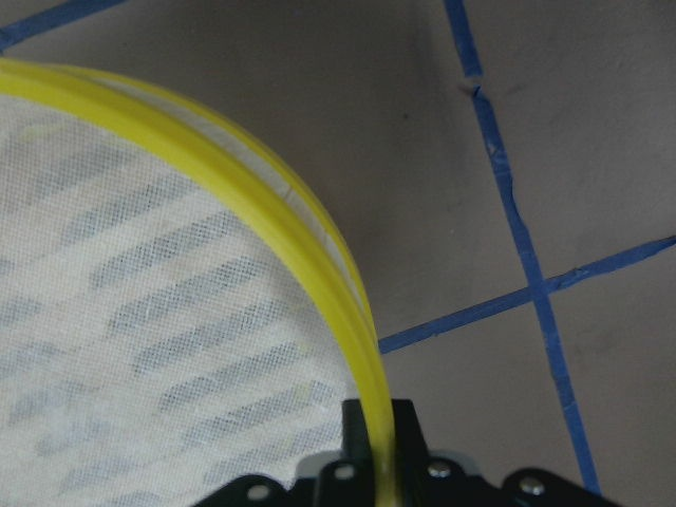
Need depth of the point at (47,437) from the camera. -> 6.5 inches
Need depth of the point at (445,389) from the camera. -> 12.2 inches
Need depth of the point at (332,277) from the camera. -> 4.5 inches
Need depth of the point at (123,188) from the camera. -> 5.6 inches
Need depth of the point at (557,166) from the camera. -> 11.1 inches
